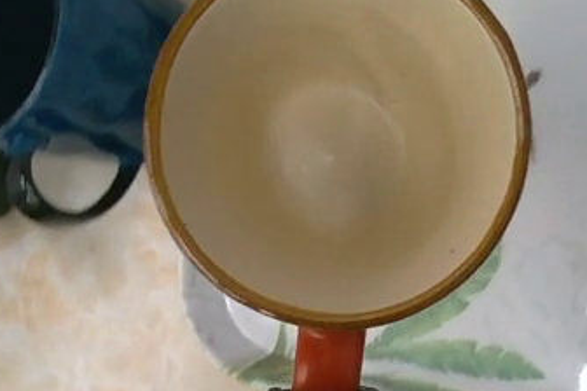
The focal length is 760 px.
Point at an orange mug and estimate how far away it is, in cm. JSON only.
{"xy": [338, 109], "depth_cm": 13.3}
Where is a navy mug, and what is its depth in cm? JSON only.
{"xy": [20, 61], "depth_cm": 32.7}
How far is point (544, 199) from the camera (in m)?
0.260
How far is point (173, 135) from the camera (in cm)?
12.5
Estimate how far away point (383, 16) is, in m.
0.126
